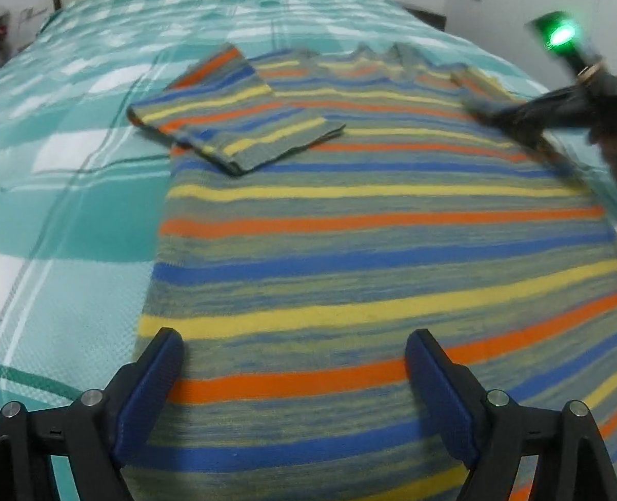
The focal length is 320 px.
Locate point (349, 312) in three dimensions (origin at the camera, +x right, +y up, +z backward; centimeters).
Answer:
(1.7, -2.6, -13.0)

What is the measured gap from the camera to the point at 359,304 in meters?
0.133

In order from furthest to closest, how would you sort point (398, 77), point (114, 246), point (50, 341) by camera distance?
point (398, 77)
point (114, 246)
point (50, 341)

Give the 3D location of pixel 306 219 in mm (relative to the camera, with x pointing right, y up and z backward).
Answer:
(-1, 16, -163)

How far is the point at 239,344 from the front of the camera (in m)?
0.119

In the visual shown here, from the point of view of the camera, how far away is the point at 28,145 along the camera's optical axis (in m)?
0.216

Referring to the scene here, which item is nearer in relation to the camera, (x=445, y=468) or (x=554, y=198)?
(x=445, y=468)

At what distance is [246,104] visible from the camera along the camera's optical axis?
0.245 m

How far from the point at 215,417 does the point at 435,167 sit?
19.9 cm

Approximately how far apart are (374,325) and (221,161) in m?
0.130

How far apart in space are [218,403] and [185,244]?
7.7 cm

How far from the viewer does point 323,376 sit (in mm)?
112

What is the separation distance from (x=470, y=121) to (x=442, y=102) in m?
0.039

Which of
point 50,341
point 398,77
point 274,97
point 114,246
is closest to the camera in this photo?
point 50,341

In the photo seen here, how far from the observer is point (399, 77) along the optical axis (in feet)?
1.026

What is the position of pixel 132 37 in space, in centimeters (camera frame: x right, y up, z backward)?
(-40.0, 49.2, -52.1)

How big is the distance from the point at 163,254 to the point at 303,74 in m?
0.258

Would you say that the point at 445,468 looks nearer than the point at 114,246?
Yes

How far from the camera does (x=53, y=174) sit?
188 millimetres

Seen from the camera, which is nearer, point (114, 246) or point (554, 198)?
point (114, 246)

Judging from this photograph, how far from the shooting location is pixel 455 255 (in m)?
0.153

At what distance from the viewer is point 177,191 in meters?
0.164

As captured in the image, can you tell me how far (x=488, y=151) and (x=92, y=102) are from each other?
0.408m
